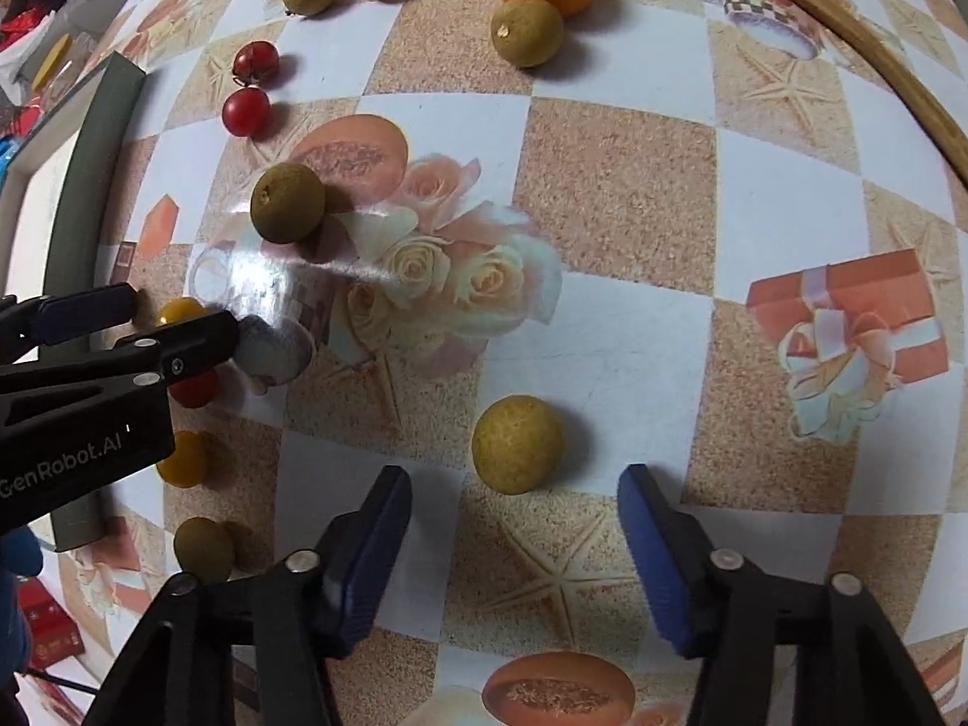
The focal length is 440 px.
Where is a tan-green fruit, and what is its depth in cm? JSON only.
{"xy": [517, 439], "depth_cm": 10.6}
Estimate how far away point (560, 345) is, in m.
0.128
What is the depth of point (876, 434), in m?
0.115
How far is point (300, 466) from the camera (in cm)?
13.4
